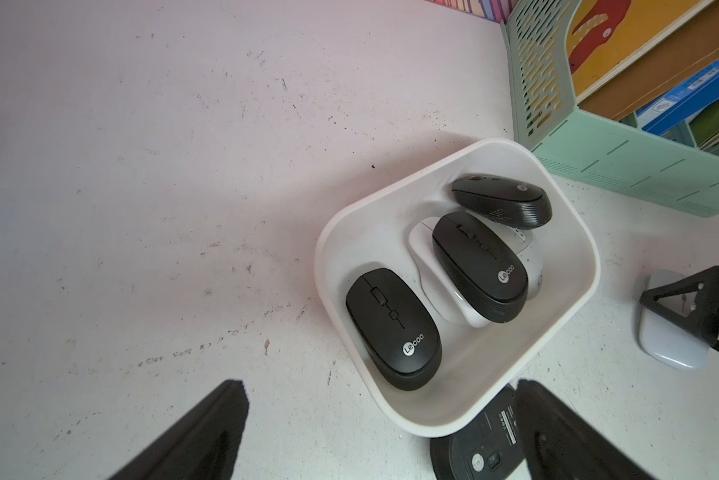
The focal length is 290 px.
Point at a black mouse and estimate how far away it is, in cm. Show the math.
Position in the image: (395, 325)
Edge pixels: (365, 344), (428, 312)
Apparent size = sqrt((428 - 365)^2 + (344 - 312)^2) = 71 px
Actual size ≈ 5.8 cm
Depth = focal length * actual size / apparent size = 290 * 5.8 / 71 = 23.7 cm
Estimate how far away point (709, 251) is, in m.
0.399
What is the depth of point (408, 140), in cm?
33.7
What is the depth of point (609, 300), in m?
0.329
